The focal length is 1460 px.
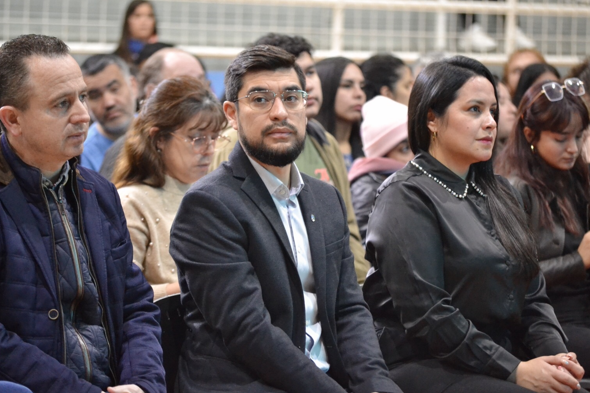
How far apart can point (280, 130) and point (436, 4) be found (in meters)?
8.55

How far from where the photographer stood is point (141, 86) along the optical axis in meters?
8.75

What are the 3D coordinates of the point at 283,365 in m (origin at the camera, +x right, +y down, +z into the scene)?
(-0.03, 0.48, 4.13)

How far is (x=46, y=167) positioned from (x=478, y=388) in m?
1.57

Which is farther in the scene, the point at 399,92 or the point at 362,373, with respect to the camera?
the point at 399,92

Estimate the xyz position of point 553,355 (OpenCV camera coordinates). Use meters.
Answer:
(0.86, 0.53, 4.90)

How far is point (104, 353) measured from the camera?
415 centimetres

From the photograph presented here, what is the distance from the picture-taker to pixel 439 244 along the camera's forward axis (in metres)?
4.95

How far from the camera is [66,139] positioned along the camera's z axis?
4073 millimetres

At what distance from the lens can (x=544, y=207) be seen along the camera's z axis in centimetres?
619

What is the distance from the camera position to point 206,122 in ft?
19.2

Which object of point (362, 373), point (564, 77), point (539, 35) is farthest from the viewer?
point (539, 35)

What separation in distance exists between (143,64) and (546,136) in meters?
3.46

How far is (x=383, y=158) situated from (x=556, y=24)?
6.69 m

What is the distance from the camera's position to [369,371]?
4438mm

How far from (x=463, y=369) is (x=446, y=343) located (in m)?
0.17

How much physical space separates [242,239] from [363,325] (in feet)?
1.90

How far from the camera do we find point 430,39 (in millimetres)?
13328

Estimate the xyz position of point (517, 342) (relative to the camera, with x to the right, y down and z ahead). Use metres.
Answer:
(0.82, 0.54, 5.38)

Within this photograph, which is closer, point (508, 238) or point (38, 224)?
point (38, 224)

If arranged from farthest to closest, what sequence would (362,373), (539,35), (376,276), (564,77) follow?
(539,35), (564,77), (376,276), (362,373)

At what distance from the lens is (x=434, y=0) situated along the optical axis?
513 inches

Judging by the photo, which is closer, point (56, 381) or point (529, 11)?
point (56, 381)
